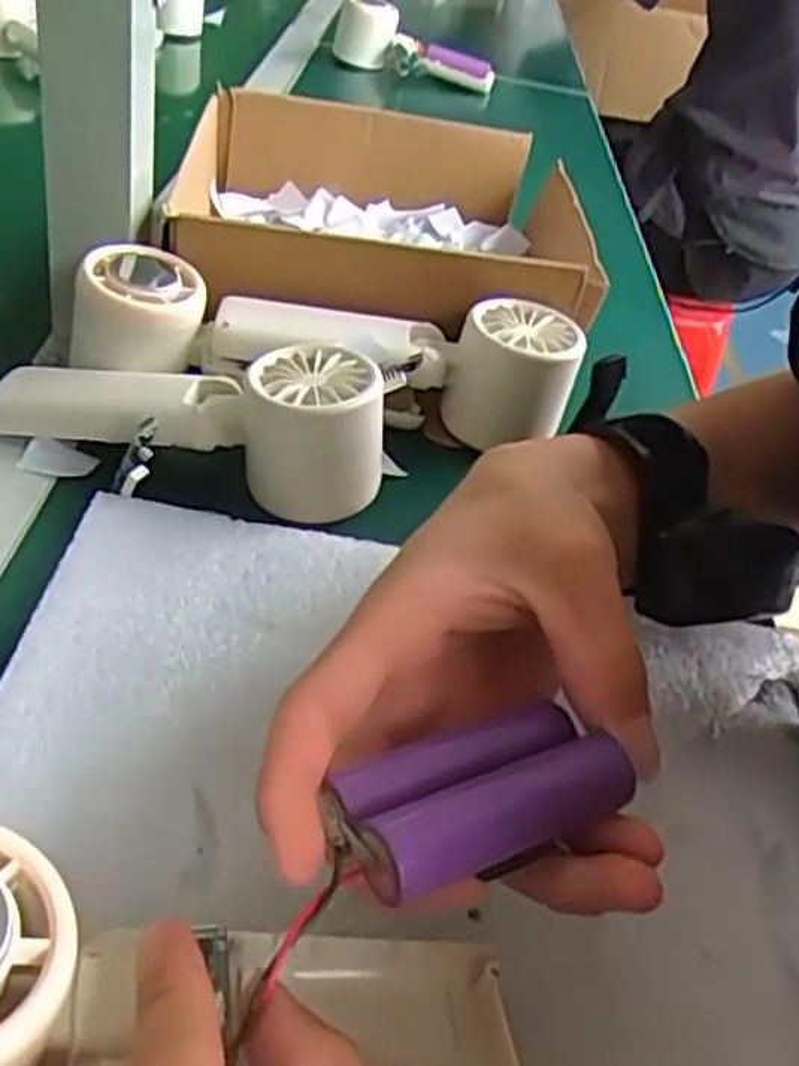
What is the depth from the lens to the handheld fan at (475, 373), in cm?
43.3
